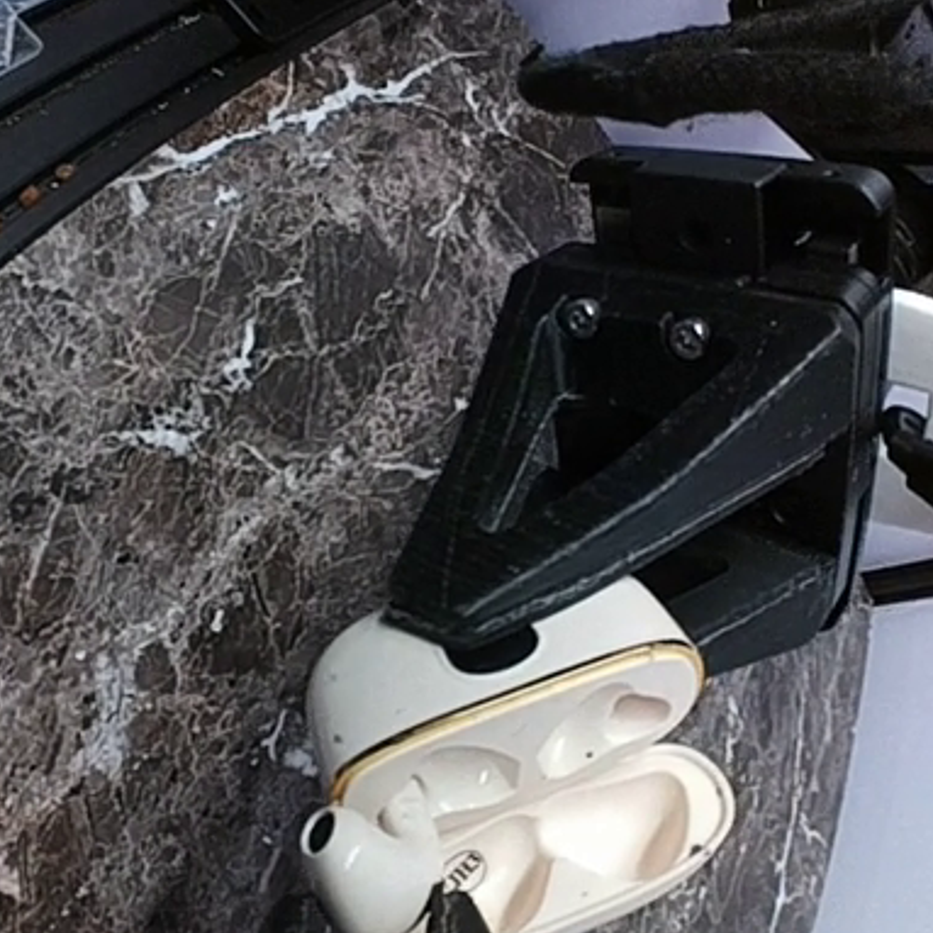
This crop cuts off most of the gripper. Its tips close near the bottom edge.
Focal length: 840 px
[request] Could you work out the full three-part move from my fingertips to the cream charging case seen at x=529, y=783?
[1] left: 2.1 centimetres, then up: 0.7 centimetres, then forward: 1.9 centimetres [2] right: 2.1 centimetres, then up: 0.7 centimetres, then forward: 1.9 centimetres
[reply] 2
